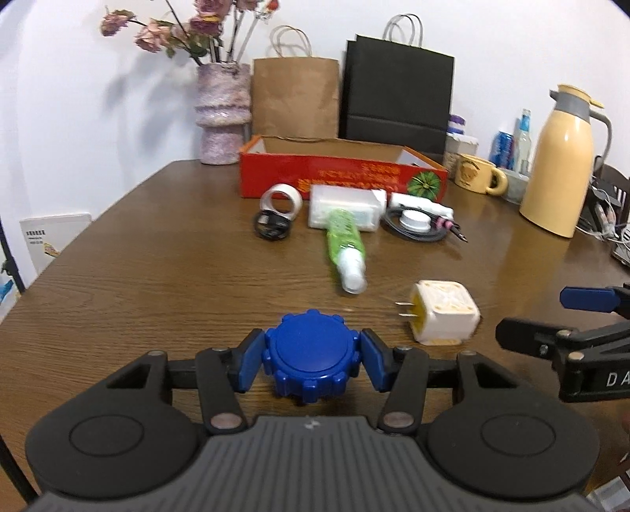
Q: How much farther than the spot at pixel (x=555, y=156) is the spot at pixel (x=530, y=150) from the camera?
A: 13.6 inches farther.
Q: What's the depth of the spot at pixel (x=414, y=209) in this frame?
A: Around 16.1 inches.
Q: The spot at pixel (x=295, y=334) closer than the spot at pixel (x=426, y=450)? Yes or no?
A: no
Q: What's the distance to the spot at pixel (x=462, y=386) from the camera position?
A: That's 2.9 inches.
Q: The spot at pixel (x=309, y=151) — depth?
A: Estimated at 24.3 inches.
